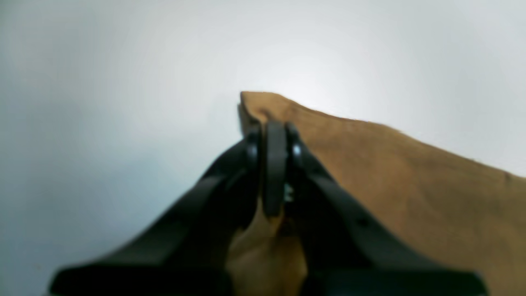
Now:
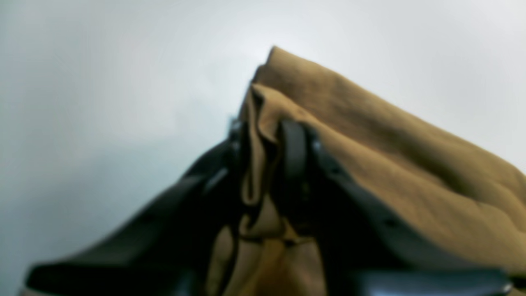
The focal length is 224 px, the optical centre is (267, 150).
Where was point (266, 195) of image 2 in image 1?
moved
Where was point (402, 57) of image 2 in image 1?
out of view
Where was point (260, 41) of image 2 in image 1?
out of view
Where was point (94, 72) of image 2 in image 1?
out of view
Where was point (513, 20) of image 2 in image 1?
out of view
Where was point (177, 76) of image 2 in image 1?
out of view
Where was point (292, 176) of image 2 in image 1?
moved
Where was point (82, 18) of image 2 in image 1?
out of view
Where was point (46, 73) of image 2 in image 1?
out of view
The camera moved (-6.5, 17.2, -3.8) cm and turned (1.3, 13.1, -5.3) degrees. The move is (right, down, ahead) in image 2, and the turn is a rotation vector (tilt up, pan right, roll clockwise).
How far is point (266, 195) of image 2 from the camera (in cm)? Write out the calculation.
In image 1: it moved, so can't triangulate
Depth by eye ≈ 10.3 cm
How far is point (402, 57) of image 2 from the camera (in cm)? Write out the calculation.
In image 1: out of view, so can't triangulate
Depth by eye ≈ 16.5 cm
